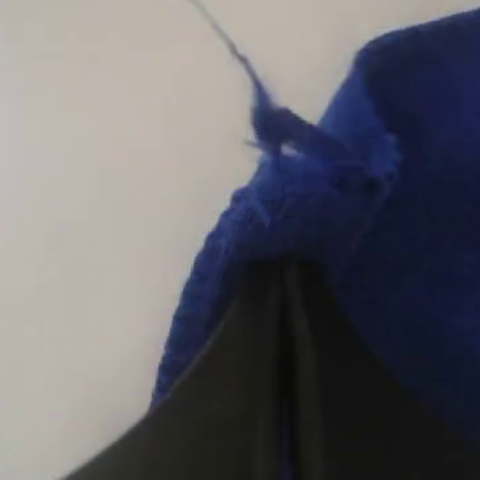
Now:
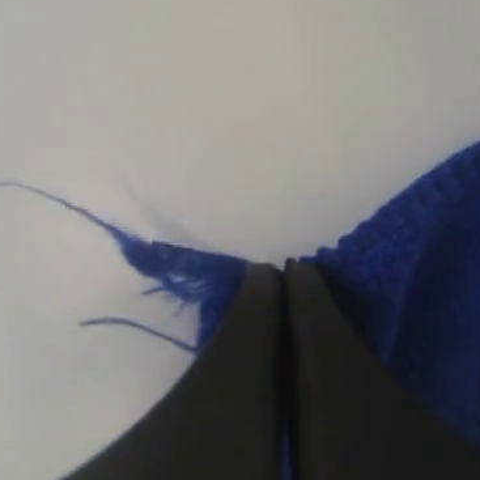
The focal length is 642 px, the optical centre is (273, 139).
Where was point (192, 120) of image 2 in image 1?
[181, 55]
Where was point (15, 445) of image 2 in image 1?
[0, 320]
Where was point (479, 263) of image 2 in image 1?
[410, 159]
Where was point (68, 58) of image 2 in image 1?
[88, 8]
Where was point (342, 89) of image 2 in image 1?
[306, 31]
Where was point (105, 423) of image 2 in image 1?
[80, 303]
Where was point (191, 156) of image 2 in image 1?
[177, 83]
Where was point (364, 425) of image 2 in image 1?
on the gripper
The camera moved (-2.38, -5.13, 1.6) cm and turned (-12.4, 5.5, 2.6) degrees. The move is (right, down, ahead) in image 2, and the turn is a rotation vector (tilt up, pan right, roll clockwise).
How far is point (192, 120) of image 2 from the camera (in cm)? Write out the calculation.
Match in image 1: (181, 55)
Lens distortion: small
With the camera's turn undone = (181, 55) rotated by (12.4, -5.5, -2.6) degrees = (103, -90)
Shift in y = -90 - 120 = -210 px
Pixels from centre = -90 - 139 = -229 px
Depth = (focal length * move down - pixels from centre * move ahead) / shift = (642 * (-5.13) - (-229) * 1.6) / (-210) = (-3293.46 - (-366.4)) / (-210) = -2927.06 / (-210) = 13.9 cm
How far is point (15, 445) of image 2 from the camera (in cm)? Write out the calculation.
Match in image 1: (0, 320)
Lens distortion: small
With the camera's turn undone = (0, 320) rotated by (12.4, -5.5, -2.6) degrees = (-58, 195)
Shift in y = 195 - 445 = -250 px
Pixels from centre = 195 - 139 = 56 px
Depth = (focal length * move down - pixels from centre * move ahead) / shift = (642 * (-5.13) - 56 * 1.6) / (-250) = (-3293.46 - 89.6) / (-250) = -3383.06 / (-250) = 13.5 cm
